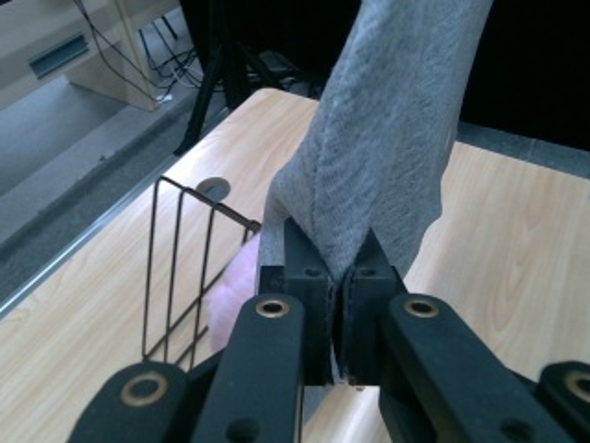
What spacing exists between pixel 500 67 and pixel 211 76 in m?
0.963

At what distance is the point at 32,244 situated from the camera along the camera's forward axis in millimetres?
1250

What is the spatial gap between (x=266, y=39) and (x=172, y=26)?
2.220ft

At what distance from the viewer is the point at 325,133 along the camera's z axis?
0.286ft

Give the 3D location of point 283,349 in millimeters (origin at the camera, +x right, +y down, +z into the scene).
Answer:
(-2, 20, 61)

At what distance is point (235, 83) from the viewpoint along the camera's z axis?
1557 millimetres

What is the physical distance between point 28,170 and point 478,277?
1.611 m

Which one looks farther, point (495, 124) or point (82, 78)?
point (82, 78)

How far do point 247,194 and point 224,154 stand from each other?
9.6 cm

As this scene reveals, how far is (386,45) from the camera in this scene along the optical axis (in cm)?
8.2

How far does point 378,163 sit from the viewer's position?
0.296 ft

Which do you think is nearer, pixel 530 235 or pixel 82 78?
pixel 530 235

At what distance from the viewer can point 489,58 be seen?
123.8 centimetres

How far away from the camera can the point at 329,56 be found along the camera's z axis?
61.04 inches

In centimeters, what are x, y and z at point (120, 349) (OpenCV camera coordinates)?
(-18.0, 13.2, 40.5)

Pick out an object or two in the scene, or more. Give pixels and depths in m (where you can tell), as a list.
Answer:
- wire basket [192, 268]
- grey cloth [386, 130]: 0.089 m

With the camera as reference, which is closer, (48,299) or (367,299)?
(367,299)

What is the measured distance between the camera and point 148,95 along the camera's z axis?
1.628 m
